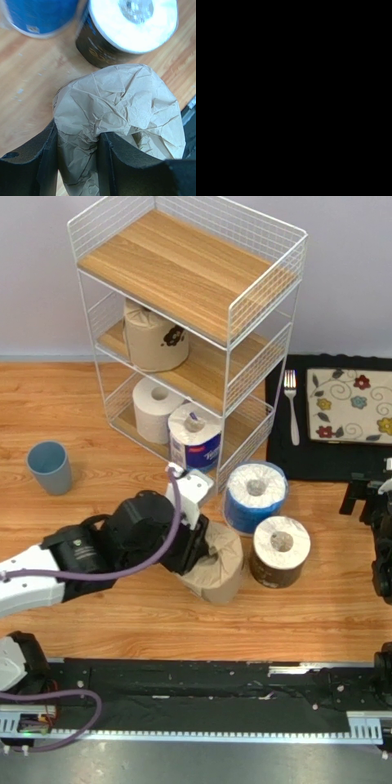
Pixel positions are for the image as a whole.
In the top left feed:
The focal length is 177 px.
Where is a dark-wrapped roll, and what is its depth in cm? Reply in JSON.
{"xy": [126, 30], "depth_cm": 18.3}
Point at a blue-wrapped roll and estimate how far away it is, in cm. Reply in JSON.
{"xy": [38, 16], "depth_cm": 19.6}
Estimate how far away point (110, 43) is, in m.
0.188
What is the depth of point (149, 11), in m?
0.184
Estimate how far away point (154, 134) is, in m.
0.127
